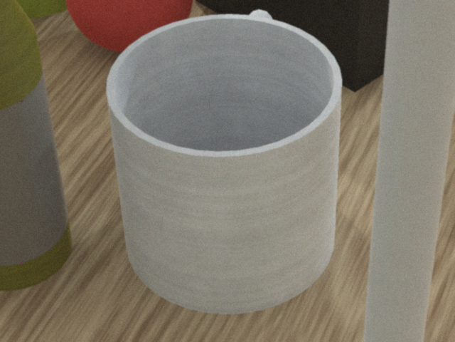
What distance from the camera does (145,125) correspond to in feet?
1.544

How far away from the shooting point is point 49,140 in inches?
17.01

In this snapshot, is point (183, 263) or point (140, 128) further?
point (140, 128)

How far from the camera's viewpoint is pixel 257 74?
18.62 inches

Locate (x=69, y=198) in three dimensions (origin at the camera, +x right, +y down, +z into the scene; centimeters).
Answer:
(-7.1, 1.2, 50.1)

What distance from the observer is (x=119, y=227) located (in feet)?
1.594

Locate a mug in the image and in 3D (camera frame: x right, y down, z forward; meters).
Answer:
[227,200], at (0.000, 0.011, 0.406)

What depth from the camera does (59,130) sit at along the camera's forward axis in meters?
0.538

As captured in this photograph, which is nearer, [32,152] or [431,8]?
[431,8]

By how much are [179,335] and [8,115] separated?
11.0 cm

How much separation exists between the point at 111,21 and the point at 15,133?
0.151 m

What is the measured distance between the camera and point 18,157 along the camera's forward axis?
418mm

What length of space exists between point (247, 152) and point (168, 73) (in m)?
0.086

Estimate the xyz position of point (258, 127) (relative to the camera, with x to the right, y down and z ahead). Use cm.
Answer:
(1.4, -1.9, 49.2)

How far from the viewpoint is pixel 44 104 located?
16.61 inches

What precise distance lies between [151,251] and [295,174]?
2.76 inches

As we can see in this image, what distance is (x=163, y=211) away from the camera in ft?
1.373

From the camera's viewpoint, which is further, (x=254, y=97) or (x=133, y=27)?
(x=133, y=27)
